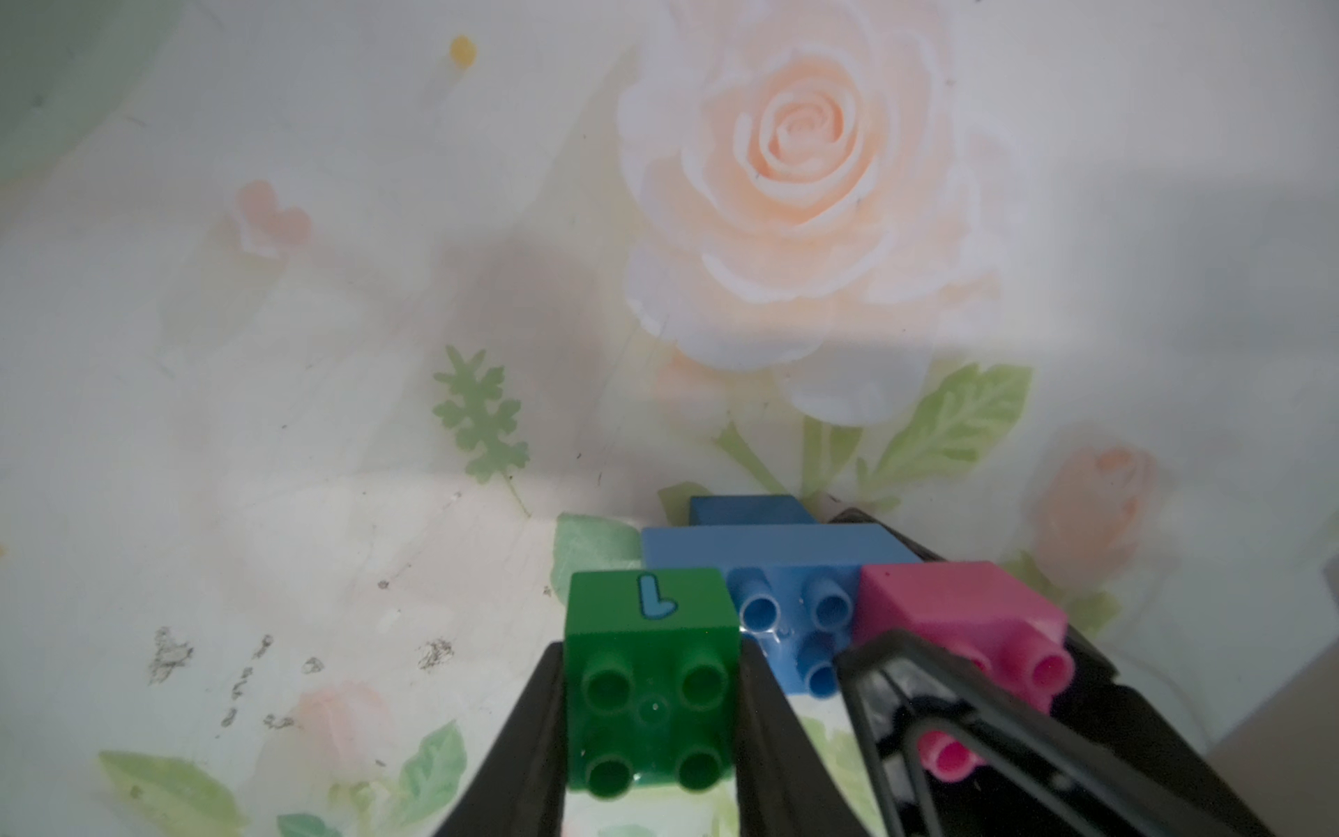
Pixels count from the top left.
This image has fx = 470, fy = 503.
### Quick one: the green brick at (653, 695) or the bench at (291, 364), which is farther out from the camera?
the bench

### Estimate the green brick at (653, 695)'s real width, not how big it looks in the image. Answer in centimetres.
3.0 centimetres

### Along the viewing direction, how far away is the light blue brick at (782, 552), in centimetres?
11.4 centimetres

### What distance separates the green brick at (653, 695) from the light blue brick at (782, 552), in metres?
0.047 metres

